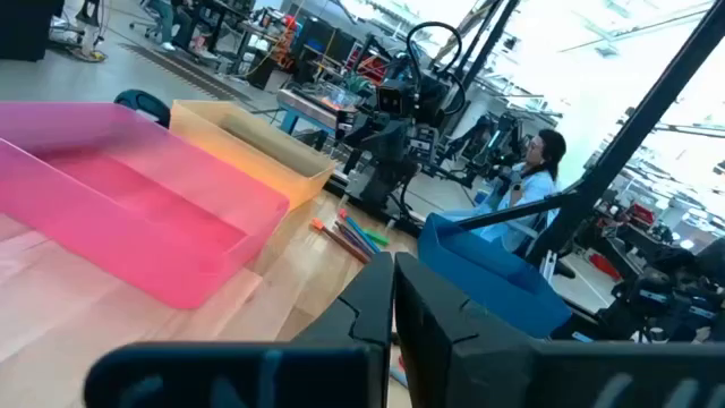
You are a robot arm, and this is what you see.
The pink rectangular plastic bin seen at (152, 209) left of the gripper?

yes

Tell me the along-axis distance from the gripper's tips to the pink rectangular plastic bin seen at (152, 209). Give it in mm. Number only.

284

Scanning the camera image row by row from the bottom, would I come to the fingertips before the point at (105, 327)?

no

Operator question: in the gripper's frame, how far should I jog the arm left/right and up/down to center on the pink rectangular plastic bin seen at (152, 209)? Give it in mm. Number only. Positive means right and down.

[-248, 85]

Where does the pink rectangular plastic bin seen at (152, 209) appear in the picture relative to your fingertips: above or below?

above

